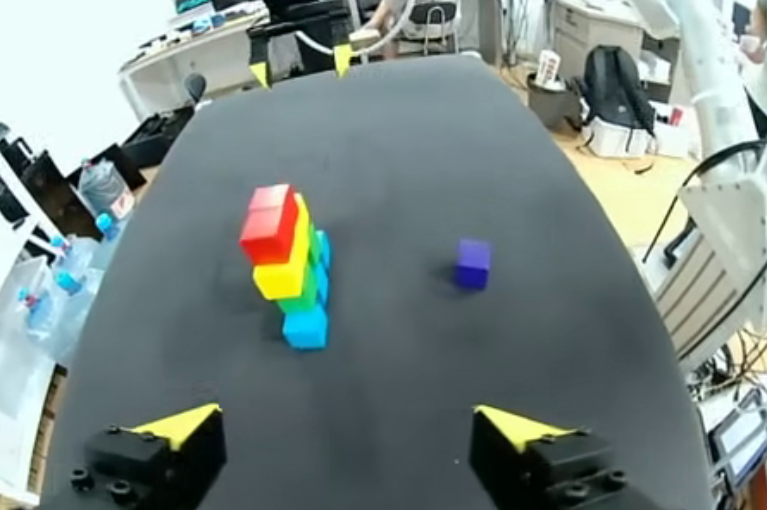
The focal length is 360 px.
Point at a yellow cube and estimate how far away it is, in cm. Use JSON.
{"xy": [278, 279], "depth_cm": 27.2}
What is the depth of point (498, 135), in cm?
47.5
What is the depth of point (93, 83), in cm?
198.0
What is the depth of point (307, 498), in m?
0.242
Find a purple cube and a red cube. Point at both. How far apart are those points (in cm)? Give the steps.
Purple cube: at (473, 266), depth ≈ 30.9 cm
Red cube: at (266, 240), depth ≈ 25.4 cm
Difference across the image ≈ 17.0 cm
Depth difference = 30.9 - 25.4 = 5.5 cm
Total distance = √(difference across the image² + depth difference²) = √(17.0² + 5.5²) = 17.9 cm
